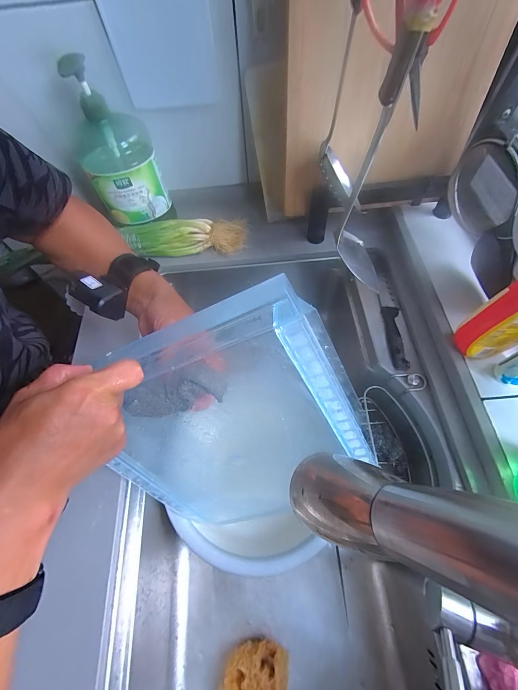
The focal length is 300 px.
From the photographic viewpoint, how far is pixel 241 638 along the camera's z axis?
482 mm

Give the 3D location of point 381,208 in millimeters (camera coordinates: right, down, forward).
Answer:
(236, -263, 574)

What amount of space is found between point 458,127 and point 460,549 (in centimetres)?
62.0

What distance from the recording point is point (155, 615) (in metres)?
0.435

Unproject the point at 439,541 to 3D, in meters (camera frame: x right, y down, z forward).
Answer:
(0.059, 0.064, 0.097)

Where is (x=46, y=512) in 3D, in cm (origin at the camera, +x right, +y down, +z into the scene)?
(-15.4, 12.2, 21.7)

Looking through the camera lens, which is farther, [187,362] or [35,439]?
[187,362]

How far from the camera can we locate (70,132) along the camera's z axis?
1.738 feet

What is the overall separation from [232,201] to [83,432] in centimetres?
58.9

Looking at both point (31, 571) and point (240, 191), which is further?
point (240, 191)

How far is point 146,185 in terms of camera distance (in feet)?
1.752

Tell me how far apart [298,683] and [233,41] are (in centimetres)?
97.0

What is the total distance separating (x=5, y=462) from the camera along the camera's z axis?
0.672 ft

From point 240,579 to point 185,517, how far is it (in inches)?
7.17

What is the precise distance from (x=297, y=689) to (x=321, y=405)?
0.487 m

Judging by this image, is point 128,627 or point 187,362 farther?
point 128,627

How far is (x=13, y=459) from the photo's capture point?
0.206 metres

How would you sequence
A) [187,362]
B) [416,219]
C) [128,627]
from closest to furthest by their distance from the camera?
[187,362], [128,627], [416,219]

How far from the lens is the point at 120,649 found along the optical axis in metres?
0.358

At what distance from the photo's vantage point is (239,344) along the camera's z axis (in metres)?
0.260

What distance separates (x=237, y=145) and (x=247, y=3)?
0.598 ft

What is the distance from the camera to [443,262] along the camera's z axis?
1.800ft

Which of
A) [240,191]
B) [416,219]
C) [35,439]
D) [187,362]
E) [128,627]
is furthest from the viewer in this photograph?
[240,191]
